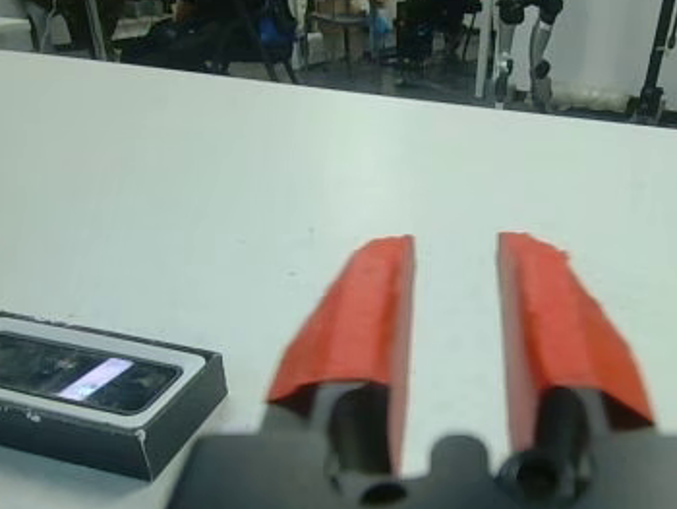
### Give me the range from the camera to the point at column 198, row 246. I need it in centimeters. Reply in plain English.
The point at column 198, row 246 appears at a camera distance of 36.7 centimeters.

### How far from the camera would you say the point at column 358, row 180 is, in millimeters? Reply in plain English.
From the lens, the point at column 358, row 180 is about 461 millimeters away.

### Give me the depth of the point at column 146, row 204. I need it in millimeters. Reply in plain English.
The estimated depth of the point at column 146, row 204 from the camera is 426 millimeters.

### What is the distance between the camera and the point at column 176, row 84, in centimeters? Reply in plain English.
Relative to the camera, the point at column 176, row 84 sits at a depth of 73.5 centimeters.

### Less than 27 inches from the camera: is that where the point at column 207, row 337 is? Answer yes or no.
Yes.

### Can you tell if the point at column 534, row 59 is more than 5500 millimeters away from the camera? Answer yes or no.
No.

